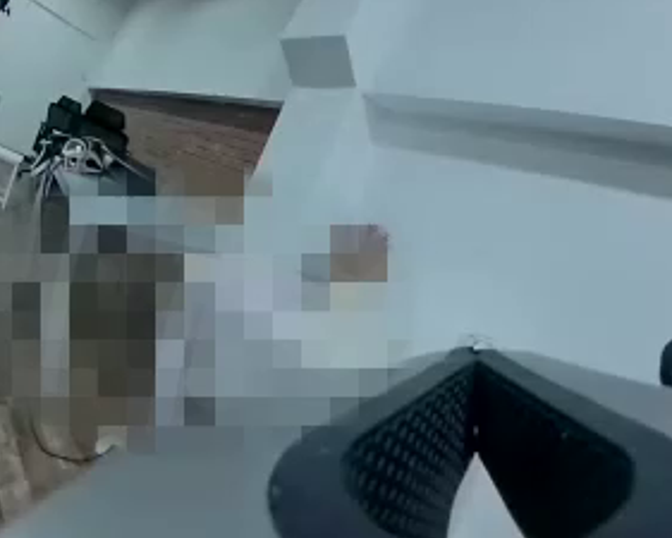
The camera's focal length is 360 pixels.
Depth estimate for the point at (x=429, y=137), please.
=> 123 centimetres
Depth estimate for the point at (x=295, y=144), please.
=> 143 centimetres
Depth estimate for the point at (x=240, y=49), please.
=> 208 centimetres
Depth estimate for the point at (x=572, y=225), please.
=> 88 centimetres
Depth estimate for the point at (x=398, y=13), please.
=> 120 centimetres
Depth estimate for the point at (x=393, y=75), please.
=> 118 centimetres
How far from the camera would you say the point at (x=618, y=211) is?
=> 79 centimetres
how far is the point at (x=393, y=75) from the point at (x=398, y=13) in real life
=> 32 centimetres
